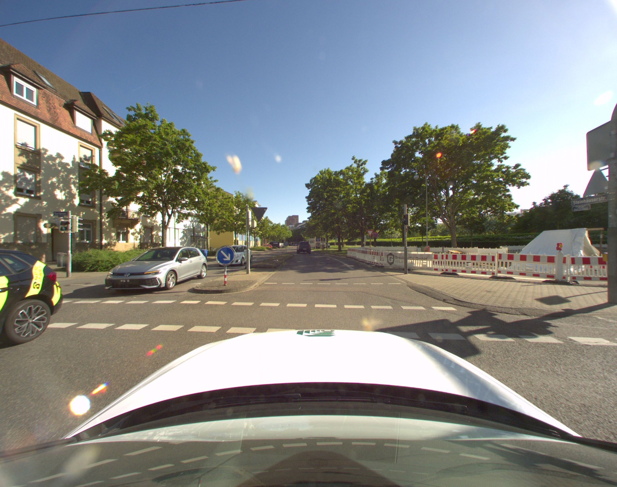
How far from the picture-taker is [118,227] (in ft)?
81.8

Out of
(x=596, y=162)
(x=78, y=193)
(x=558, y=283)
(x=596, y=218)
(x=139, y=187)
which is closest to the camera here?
(x=596, y=162)

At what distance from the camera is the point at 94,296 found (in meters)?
6.73

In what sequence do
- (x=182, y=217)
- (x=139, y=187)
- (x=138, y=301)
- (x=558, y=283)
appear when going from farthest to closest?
(x=182, y=217) > (x=139, y=187) > (x=558, y=283) > (x=138, y=301)

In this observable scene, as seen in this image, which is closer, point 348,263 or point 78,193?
point 348,263

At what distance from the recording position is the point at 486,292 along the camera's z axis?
6.75 m

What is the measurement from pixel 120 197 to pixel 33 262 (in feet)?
71.9

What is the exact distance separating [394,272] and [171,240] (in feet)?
111

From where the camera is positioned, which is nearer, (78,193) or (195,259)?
(195,259)

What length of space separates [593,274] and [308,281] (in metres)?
12.7

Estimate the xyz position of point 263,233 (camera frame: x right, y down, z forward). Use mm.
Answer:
(-14237, -2522, 66846)

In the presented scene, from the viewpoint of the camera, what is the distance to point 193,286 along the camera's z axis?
8.21 meters

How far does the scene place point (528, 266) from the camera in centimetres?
1262

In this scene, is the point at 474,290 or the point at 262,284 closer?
the point at 474,290

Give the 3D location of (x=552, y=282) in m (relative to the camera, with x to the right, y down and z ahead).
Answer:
(8.78, 1.47, 8.46)

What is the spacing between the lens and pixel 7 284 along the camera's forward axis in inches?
132

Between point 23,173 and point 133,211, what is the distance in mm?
10092

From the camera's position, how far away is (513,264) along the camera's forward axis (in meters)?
14.0

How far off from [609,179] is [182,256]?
12684mm

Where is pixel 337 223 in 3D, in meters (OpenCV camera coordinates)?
(4.29, -3.10, 39.86)

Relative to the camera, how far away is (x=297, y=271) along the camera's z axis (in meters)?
12.7

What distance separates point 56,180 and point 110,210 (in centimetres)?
402

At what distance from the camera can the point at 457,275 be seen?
10.7m
